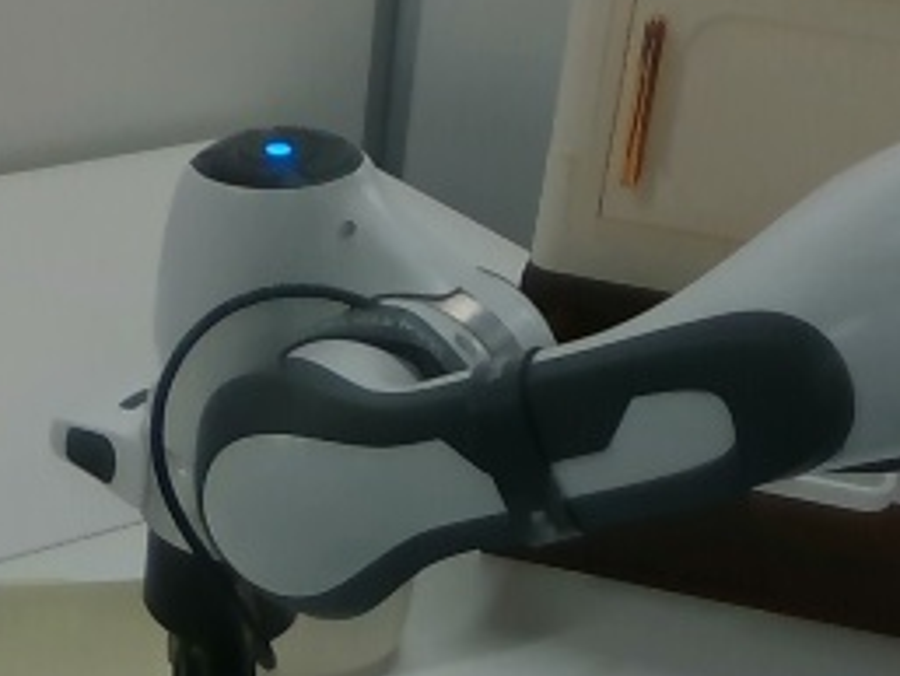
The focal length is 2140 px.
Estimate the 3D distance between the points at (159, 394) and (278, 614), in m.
0.121
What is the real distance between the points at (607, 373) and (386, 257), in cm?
16.1
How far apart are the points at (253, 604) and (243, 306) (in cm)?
15.7
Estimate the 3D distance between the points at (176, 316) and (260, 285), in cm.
4.4
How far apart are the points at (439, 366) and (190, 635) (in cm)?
21.7
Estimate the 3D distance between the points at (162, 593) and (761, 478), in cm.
34.2
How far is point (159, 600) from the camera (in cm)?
97.1
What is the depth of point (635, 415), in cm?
71.0
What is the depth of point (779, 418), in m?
0.694
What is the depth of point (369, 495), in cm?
76.2
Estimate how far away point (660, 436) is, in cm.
70.9
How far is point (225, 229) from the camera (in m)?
0.840
